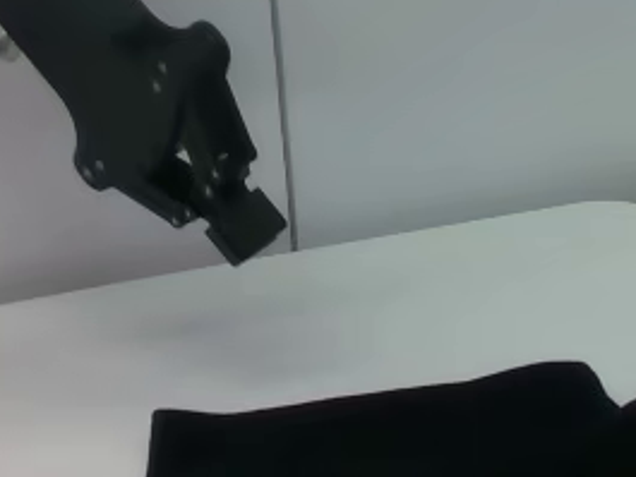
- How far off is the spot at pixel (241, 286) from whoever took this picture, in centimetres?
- about 75.2 centimetres
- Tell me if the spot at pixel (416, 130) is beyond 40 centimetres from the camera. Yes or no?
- yes
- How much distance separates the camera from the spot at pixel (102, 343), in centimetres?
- about 69.6 centimetres
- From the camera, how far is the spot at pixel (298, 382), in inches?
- about 24.9 inches
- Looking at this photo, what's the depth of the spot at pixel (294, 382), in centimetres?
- about 63.3 centimetres
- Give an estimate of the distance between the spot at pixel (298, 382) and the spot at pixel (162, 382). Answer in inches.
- about 2.4 inches
